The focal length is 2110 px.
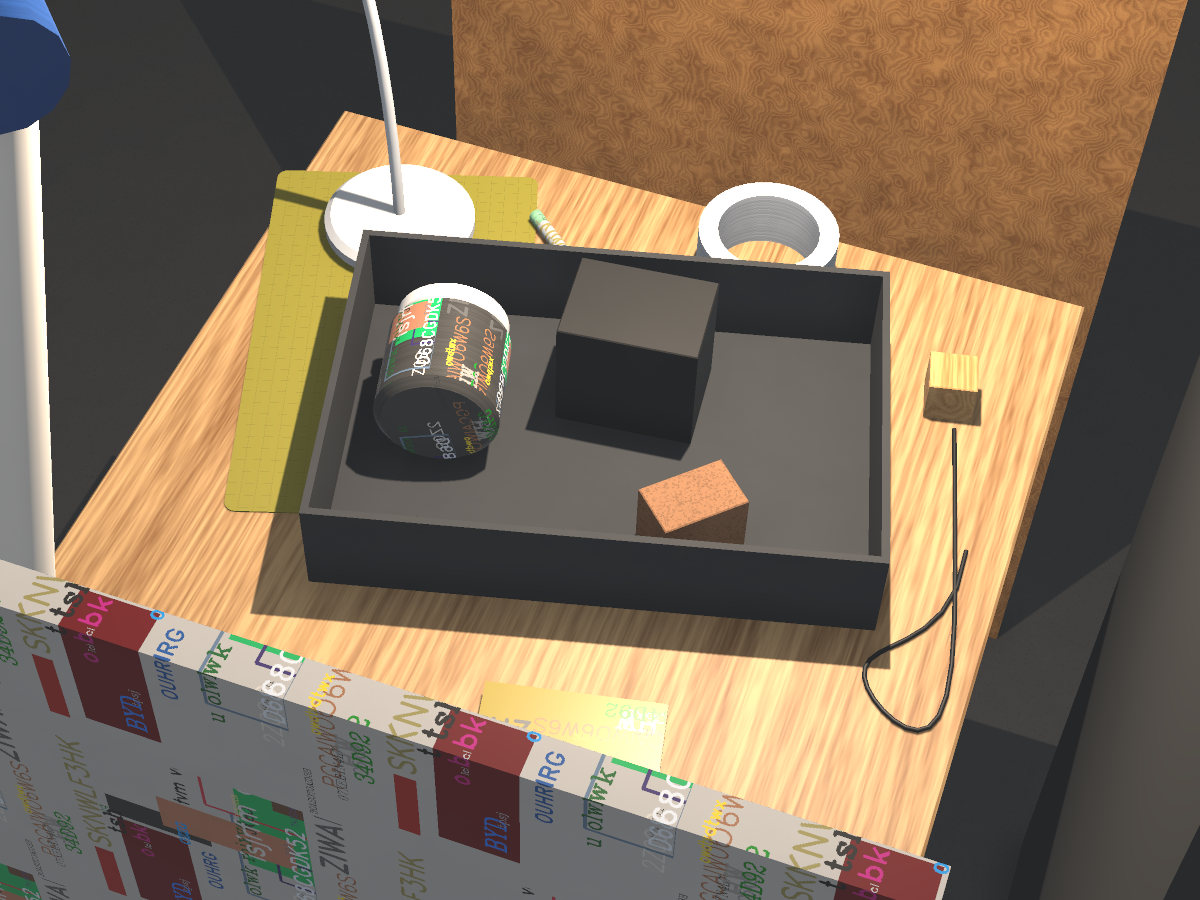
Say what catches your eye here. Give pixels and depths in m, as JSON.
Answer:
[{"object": "block", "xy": [951, 386], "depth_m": 1.498}, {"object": "jar", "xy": [444, 371], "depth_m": 1.420}]

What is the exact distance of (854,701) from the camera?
136.9cm

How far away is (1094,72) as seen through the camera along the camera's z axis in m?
1.744

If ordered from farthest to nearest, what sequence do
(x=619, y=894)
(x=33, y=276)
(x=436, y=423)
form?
(x=436, y=423)
(x=33, y=276)
(x=619, y=894)

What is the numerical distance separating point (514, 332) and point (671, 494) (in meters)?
0.224

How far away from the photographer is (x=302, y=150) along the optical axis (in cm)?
282.6

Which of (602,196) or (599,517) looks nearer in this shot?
(599,517)

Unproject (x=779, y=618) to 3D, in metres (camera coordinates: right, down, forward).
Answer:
(0.119, 0.112, 1.402)

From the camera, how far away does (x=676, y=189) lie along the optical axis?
200.8 cm

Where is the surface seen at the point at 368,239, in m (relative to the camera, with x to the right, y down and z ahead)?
(-0.167, -0.151, 1.519)

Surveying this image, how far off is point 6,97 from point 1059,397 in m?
1.323

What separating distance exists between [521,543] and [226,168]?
1565 millimetres

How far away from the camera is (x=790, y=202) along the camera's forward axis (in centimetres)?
159.6

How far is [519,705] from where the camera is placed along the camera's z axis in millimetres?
1349

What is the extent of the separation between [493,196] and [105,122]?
1.352 m

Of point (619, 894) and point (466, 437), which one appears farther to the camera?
point (466, 437)

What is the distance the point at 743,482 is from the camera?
4.845 ft

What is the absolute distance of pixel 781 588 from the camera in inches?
54.18
